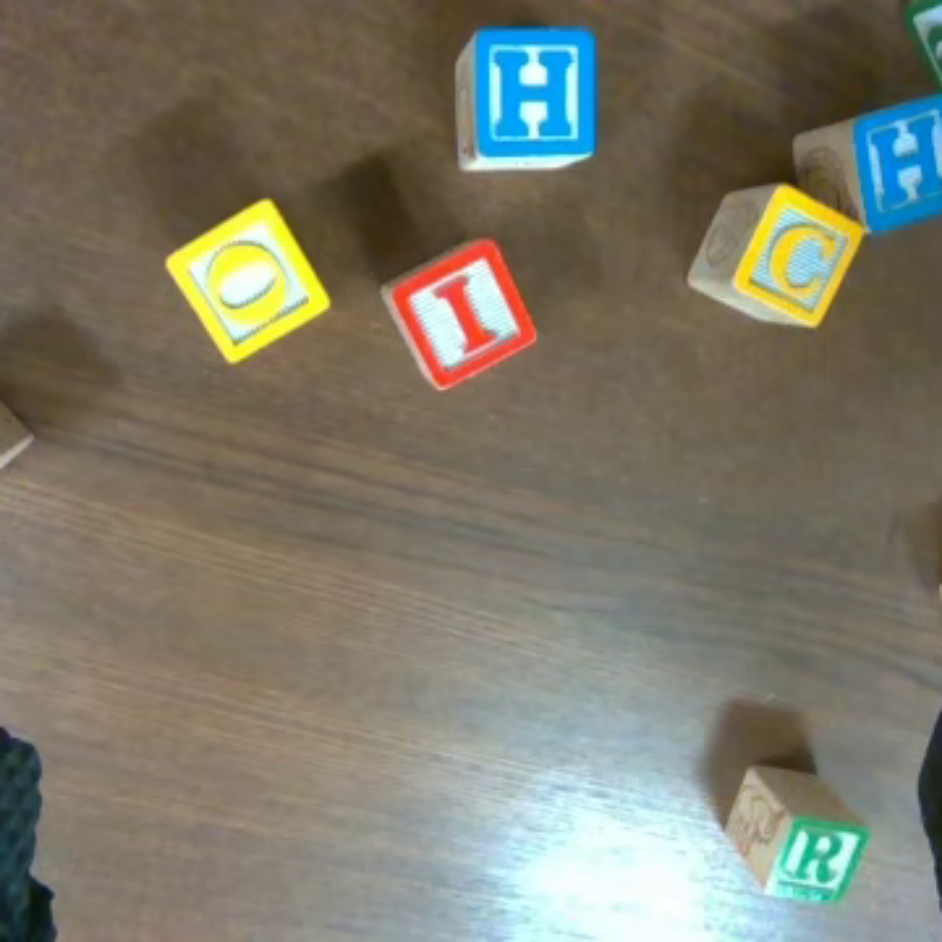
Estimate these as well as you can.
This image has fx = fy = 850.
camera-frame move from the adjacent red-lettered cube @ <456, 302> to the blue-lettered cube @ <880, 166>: 11.5 cm to the right, 3.9 cm up and 1.0 cm forward
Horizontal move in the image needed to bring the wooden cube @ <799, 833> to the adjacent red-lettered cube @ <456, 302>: left.
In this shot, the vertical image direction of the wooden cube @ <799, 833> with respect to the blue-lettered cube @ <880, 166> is down.
